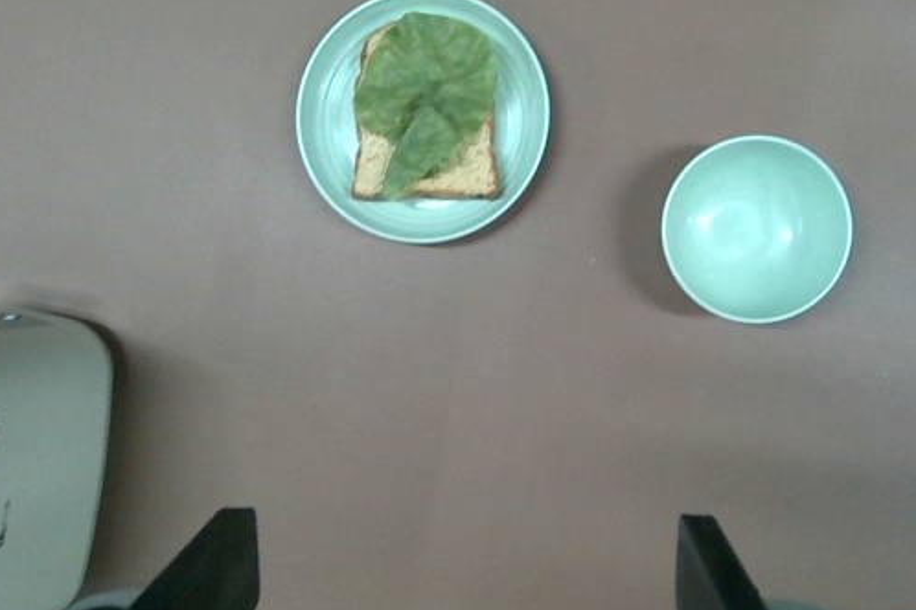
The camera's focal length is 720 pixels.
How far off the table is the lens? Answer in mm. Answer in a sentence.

It's 574 millimeters up.

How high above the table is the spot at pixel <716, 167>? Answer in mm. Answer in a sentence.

It's 32 millimeters up.

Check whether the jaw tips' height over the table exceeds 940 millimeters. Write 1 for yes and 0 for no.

0

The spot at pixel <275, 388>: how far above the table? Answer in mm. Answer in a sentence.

It's 0 millimeters up.

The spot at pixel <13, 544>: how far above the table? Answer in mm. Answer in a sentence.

Its height is 113 millimeters.

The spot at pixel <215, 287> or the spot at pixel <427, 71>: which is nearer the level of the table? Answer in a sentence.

The spot at pixel <215, 287> is lower.

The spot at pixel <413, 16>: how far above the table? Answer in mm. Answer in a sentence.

It's 30 millimeters up.

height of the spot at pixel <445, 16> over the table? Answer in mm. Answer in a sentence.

It's 24 millimeters up.

